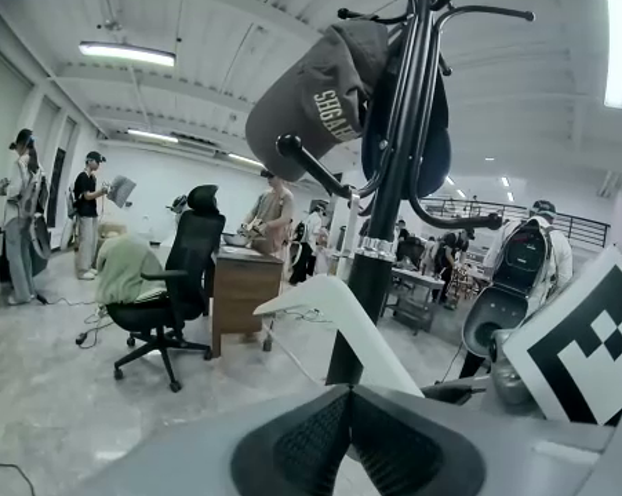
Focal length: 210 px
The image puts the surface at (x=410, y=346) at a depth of 2.07 m.
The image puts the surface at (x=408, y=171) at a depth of 0.24 m.
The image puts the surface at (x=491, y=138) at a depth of 2.16 m.
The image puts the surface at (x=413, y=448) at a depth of 0.05 m.
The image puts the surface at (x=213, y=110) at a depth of 3.55 m.
